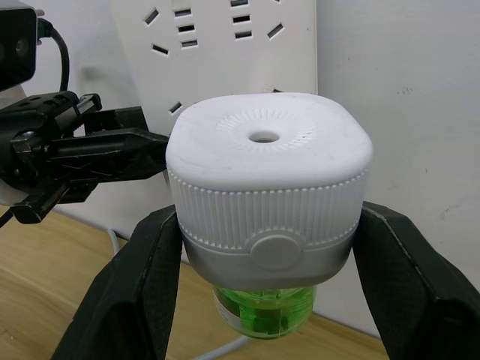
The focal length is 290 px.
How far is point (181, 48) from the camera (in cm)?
13.2
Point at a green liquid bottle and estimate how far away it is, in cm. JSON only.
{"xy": [265, 314], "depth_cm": 10.3}
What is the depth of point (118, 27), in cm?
12.7
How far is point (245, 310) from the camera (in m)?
0.10
